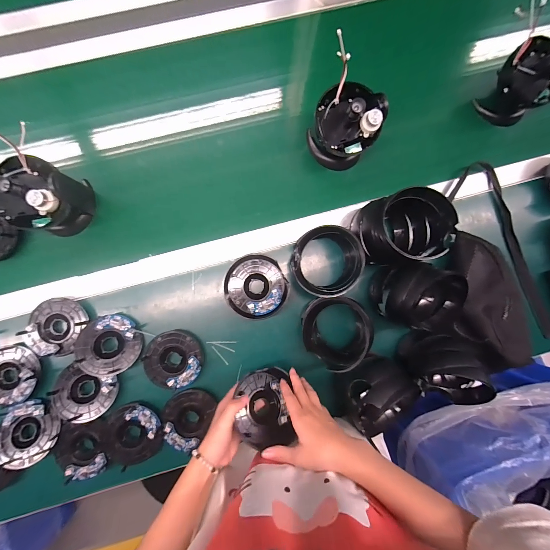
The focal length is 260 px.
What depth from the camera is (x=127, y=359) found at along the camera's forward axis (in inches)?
18.00

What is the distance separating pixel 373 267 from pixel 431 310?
0.128 metres

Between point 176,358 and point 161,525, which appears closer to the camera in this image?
point 161,525

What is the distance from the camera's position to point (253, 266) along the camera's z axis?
0.479 m

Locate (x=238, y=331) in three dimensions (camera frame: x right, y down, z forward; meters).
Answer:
(-0.069, 0.107, 0.485)

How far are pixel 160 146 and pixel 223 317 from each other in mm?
352

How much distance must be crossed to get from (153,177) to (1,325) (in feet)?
1.300

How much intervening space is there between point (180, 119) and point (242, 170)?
0.532ft

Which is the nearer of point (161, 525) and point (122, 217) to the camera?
point (161, 525)

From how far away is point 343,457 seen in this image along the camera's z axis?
1.013 feet

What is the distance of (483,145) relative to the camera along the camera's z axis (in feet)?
1.812

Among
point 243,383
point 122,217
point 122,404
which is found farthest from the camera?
point 122,217

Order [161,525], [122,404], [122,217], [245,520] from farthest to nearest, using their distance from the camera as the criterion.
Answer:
1. [122,217]
2. [122,404]
3. [161,525]
4. [245,520]

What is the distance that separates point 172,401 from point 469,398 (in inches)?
19.88

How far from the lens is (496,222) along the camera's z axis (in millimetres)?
517

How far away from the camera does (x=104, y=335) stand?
1.509ft

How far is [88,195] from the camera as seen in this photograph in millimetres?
481

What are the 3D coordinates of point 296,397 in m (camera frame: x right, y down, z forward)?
(0.033, 0.188, 0.392)

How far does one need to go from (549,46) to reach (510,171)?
8.56 inches

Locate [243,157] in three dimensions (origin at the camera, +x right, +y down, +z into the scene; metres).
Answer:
(-0.064, -0.240, 0.520)

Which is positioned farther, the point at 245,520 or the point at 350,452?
the point at 350,452

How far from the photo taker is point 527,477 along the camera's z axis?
1.306 feet

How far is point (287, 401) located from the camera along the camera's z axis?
384mm
